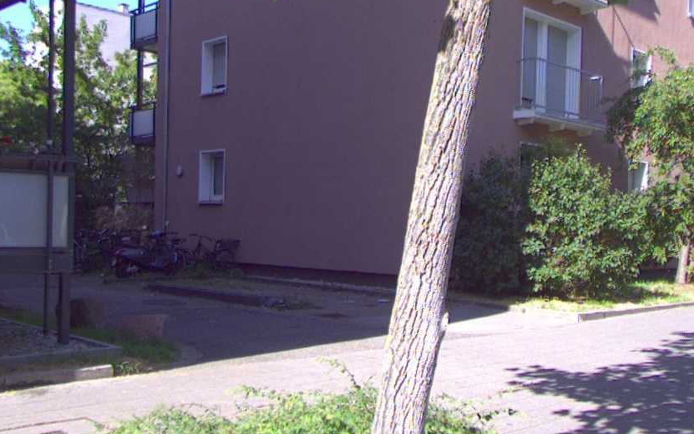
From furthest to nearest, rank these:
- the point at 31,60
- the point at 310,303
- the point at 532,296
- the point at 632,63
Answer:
the point at 31,60, the point at 632,63, the point at 532,296, the point at 310,303

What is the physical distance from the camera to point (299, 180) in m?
19.0

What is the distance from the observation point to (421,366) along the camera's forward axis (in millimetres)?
8430

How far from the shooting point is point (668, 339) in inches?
446

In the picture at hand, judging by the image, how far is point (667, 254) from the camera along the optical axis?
1938 cm

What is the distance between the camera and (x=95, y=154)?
31.7m

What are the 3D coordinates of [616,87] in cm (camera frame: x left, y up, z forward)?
(-664, 306, 2098)

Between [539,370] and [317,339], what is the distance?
281cm

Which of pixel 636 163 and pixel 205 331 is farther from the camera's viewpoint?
pixel 636 163

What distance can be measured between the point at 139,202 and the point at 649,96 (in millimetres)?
13682

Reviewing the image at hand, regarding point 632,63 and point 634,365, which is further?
point 632,63

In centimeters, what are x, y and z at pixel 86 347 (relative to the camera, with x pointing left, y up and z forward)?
(254, -122, 789)

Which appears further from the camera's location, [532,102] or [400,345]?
[532,102]

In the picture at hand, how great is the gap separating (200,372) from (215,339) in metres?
2.24

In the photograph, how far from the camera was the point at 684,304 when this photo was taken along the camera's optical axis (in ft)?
52.2

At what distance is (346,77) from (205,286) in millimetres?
5288

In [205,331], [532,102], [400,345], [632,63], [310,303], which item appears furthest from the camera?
[632,63]

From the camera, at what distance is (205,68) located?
21.8 meters

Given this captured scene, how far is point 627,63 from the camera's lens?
70.0 ft

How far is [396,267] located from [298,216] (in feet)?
10.3

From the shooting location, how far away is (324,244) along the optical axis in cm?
1839

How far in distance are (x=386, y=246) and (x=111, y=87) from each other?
1754 cm

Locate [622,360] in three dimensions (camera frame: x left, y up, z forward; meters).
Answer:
(-3.07, -1.55, 9.44)
